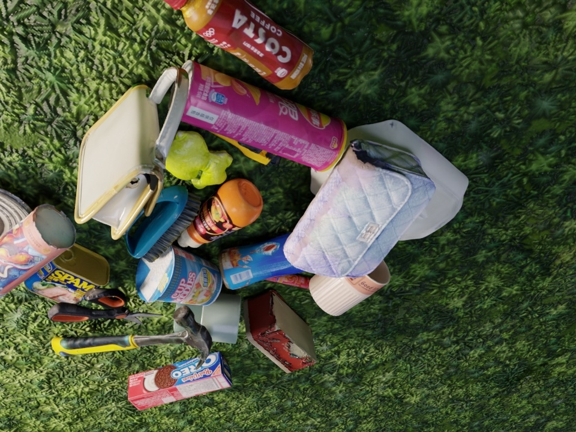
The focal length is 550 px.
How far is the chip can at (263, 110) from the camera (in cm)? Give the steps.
Edges: (188, 92), (343, 152)
Physical size across the view ≈ 19.9 cm
Size in pixels = sqrt((343 - 188)^2 + (152 - 92)^2) = 166 px
Distance = focal length * physical size / size in pixels = 550 * 19.9 / 166 = 65.9 cm
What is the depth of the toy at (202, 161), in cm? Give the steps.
Edges: (170, 146), (226, 176)
Physical size across the view ≈ 8.4 cm
Size in pixels = sqrt((226 - 170)^2 + (176 - 146)^2) = 64 px
Distance = focal length * physical size / size in pixels = 550 * 8.4 / 64 = 72.2 cm
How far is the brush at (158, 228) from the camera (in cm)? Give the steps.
Edges: (187, 190), (132, 256)
Physical size across the view ≈ 12.3 cm
Size in pixels = sqrt((187 - 132)^2 + (256 - 190)^2) = 86 px
Distance = focal length * physical size / size in pixels = 550 * 12.3 / 86 = 78.7 cm
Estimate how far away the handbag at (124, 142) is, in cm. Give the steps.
Edges: (165, 70), (117, 239)
Physical size across the view ≈ 19.6 cm
Size in pixels = sqrt((165 - 117)^2 + (239 - 70)^2) = 176 px
Distance = focal length * physical size / size in pixels = 550 * 19.6 / 176 = 61.2 cm
